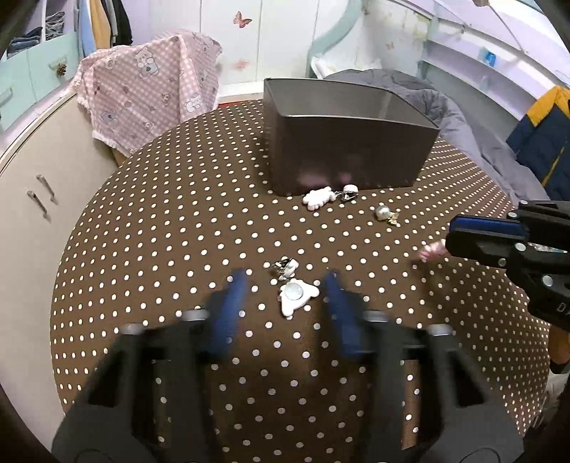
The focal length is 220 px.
- camera-to-white bear-shaped charm located at 296,296 distance (millimeters): 118
- the grey metal tin located at 342,142 camera range (millimeters): 141
- the small silver clip located at 285,268 z distance from camera (millimeters): 130
- range to the round table located at 178,213 (millimeters): 153
- lens-to-pink charm located at 432,250 distance (millimeters): 146
- the pink checked cloth located at 150,85 depth (from camera) (millimeters): 602
- point 299,279 depth estimate (millimeters): 127
- nearer the camera, point 153,70 or point 338,255: point 338,255
